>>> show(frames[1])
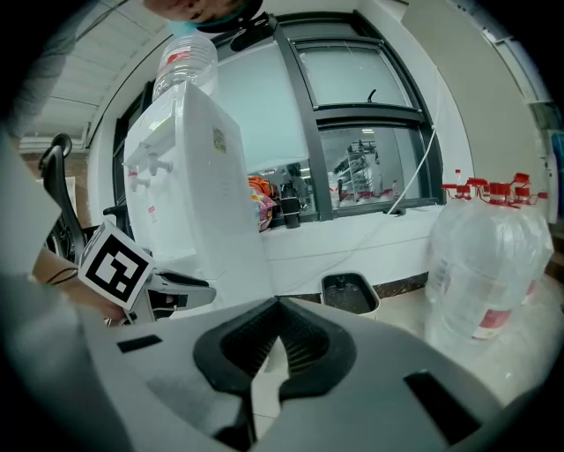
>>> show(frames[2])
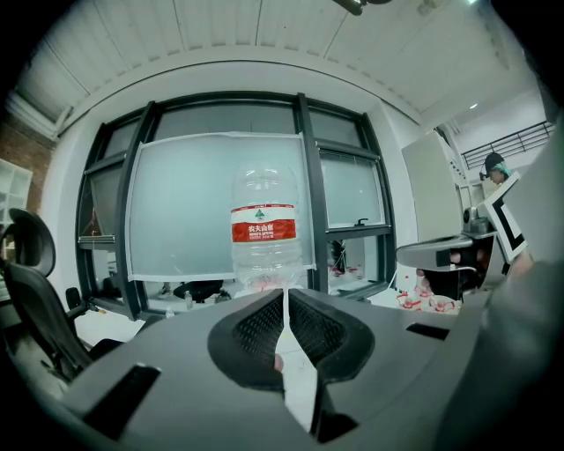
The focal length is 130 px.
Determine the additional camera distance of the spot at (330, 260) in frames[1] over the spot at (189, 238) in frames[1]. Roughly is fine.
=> About 11 inches
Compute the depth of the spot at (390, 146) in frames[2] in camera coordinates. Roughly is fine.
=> About 43 inches
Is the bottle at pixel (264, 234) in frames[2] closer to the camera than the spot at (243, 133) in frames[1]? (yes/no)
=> Yes
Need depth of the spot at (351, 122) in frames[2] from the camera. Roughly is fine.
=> About 54 inches
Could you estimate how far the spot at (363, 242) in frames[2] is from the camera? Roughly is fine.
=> About 63 inches
